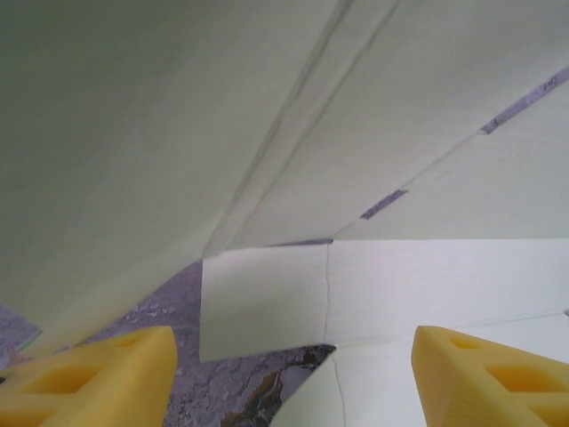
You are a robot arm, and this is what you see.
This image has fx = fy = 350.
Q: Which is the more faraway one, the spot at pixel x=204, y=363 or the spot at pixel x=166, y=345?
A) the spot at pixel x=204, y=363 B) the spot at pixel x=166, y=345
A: A)
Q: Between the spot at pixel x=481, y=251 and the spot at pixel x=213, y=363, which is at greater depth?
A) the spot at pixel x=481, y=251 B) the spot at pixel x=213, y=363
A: A)
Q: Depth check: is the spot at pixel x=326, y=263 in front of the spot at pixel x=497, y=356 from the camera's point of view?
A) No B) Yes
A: A)
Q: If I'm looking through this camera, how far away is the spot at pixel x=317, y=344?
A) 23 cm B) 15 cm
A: B)
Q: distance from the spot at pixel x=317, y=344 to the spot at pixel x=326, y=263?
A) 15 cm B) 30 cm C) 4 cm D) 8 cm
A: C)
